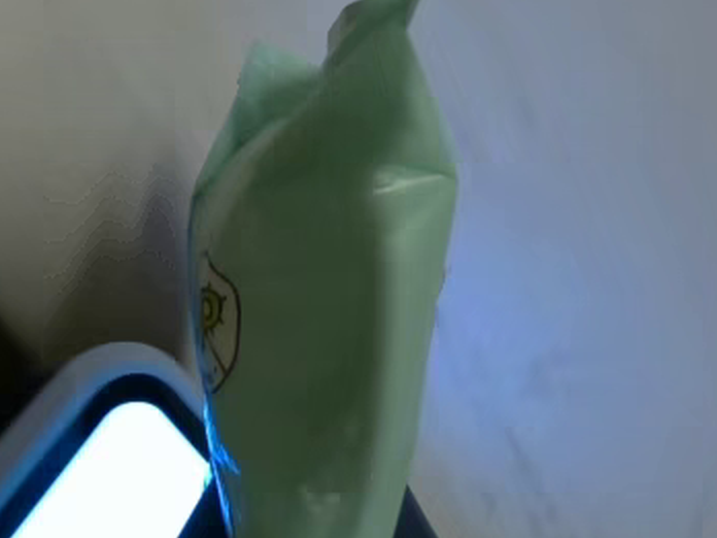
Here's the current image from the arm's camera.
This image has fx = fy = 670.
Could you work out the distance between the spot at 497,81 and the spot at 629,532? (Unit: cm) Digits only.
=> 14.3
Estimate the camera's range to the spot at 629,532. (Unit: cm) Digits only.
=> 21.1
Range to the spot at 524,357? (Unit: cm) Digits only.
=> 19.2
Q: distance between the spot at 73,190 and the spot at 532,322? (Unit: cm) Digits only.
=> 14.1
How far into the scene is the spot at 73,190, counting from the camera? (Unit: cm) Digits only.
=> 19.9
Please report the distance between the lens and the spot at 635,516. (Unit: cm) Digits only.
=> 20.8
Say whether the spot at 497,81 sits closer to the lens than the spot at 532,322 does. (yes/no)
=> yes
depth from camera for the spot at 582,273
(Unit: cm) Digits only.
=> 17.9
